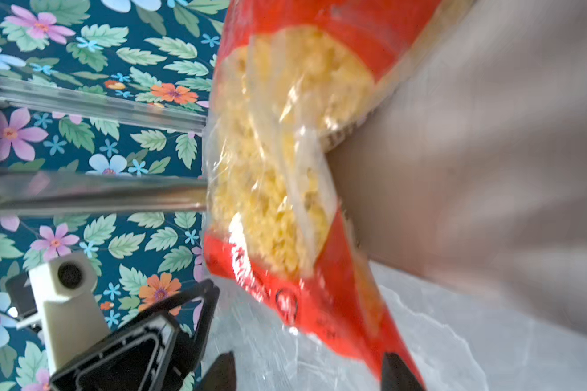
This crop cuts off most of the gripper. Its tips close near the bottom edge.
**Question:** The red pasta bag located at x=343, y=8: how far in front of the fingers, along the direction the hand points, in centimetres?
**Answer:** around 6.8cm

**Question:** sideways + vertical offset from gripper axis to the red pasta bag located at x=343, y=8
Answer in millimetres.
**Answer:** right 16mm, then up 97mm

